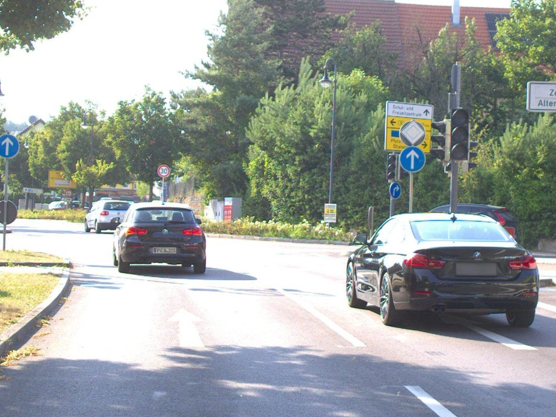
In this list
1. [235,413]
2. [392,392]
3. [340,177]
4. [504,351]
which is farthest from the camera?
[340,177]

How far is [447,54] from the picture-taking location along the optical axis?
71126mm

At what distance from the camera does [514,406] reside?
1050cm

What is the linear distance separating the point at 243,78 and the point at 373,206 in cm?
1705

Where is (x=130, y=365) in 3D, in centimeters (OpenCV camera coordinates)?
(-134, 141, 1251)

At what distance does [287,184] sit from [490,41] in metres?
17.3

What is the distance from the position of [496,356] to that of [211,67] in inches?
2247

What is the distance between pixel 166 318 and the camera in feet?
57.3

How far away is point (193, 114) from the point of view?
6968 centimetres

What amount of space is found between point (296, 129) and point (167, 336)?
42887 mm

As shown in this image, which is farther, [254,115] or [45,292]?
[254,115]

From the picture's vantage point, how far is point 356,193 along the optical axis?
182ft

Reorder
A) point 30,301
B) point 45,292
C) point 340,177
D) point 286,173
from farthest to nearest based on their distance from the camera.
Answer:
point 286,173 → point 340,177 → point 45,292 → point 30,301

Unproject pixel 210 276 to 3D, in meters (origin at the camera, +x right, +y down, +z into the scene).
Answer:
(-1.31, 1.32, 26.68)

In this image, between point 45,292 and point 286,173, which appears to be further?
point 286,173

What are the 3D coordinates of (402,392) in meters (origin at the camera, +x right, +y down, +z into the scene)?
(0.99, 1.45, 11.02)

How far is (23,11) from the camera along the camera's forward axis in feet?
59.1

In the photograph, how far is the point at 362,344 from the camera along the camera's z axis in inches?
578

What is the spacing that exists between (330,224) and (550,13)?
18.5 meters

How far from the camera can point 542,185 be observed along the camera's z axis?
49.0 m

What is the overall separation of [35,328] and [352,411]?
19.5ft

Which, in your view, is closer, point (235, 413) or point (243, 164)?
point (235, 413)

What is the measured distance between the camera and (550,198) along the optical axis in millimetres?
48521
